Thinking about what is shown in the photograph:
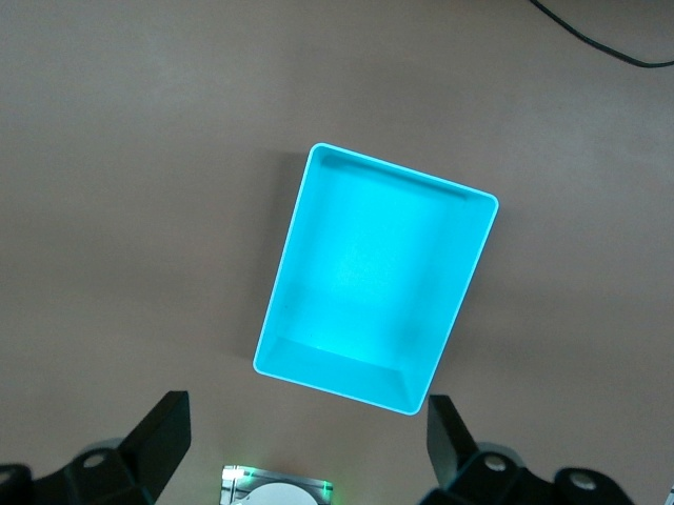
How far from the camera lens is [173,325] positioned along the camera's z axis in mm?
656

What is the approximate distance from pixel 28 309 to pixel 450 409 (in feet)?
2.473

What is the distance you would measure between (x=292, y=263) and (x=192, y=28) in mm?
352

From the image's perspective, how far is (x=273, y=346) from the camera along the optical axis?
0.623 meters

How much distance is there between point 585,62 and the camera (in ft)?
1.794

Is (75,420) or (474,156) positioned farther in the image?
(75,420)

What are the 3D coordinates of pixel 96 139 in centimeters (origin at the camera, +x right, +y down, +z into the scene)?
(-35.5, -16.8, 59.0)

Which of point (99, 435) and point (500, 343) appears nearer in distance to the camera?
point (500, 343)

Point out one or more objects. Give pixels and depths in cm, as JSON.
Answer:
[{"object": "bin", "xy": [376, 279], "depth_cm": 62.5}]

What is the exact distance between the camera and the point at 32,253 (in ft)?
2.079

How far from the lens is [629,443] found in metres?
0.682

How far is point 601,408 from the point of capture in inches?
26.31

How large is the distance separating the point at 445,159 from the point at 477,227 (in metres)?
0.120

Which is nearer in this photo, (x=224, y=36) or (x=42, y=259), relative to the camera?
(x=224, y=36)

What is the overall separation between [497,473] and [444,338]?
0.451 meters

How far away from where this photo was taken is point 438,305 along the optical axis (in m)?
0.583

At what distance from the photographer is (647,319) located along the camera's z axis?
0.630 meters

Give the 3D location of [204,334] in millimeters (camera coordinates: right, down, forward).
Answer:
(-218, 129, 658)
